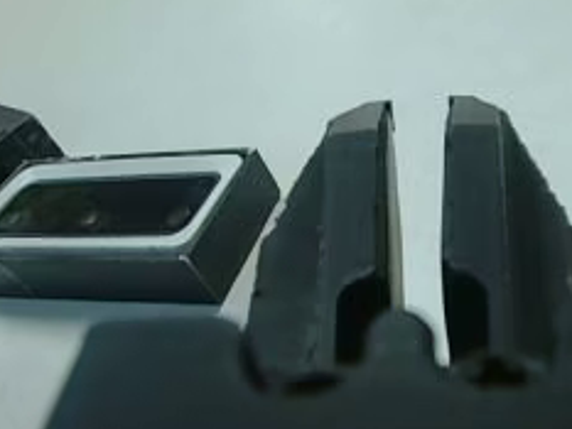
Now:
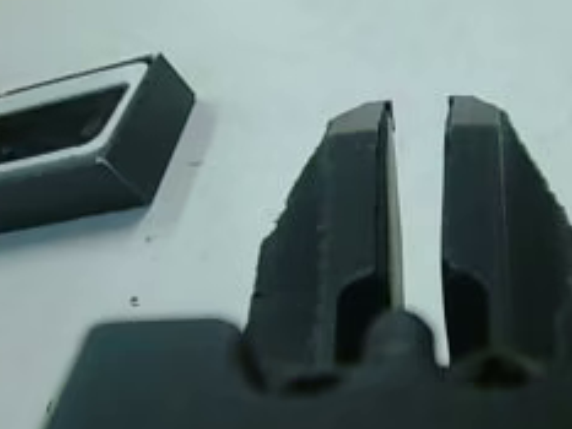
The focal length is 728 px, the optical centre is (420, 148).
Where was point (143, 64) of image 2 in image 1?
[238, 158]
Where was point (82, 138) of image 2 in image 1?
[167, 227]
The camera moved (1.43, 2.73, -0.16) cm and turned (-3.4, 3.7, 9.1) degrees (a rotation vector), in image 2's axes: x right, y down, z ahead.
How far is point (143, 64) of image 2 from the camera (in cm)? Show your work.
In image 1: (238, 158)
Lens distortion: small
Without the rotation = (238, 158) rotated by (3.4, -3.7, -9.1) degrees = (188, 148)
Disparity in y = 148 - 64 = 84 px
Pixels from centre = 148 - 148 = 0 px
Depth = (focal length * move down - pixels from centre * move ahead) / disparity = (728 * 2.73 - 0 * (-0.16)) / 84 = (1987.44 - 0) / 84 = 1987.44 / 84 = 23.7 cm
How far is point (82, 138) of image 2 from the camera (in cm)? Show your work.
In image 1: (167, 227)
Lens distortion: small
Without the rotation = (167, 227) rotated by (3.4, -3.7, -9.1) degrees = (128, 228)
Disparity in y = 228 - 138 = 90 px
Pixels from centre = 228 - 148 = 80 px
Depth = (focal length * move down - pixels from centre * move ahead) / disparity = (728 * 2.73 - 80 * (-0.16)) / 90 = (1987.44 - (-12.8)) / 90 = 2000.24 / 90 = 22.2 cm
